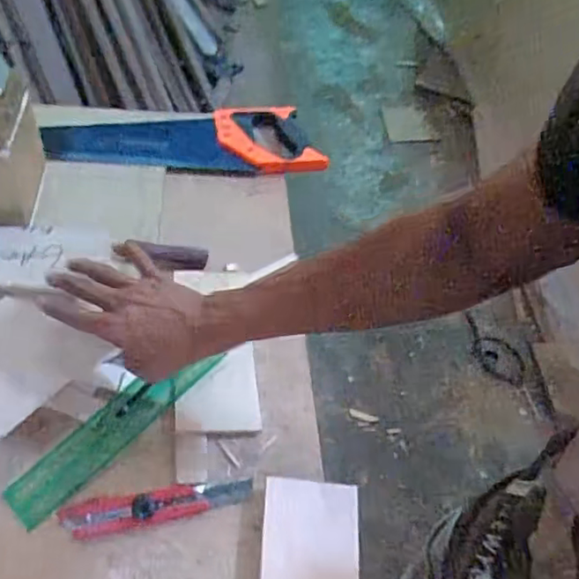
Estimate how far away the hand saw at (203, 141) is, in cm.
82.5
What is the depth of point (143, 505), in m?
0.549
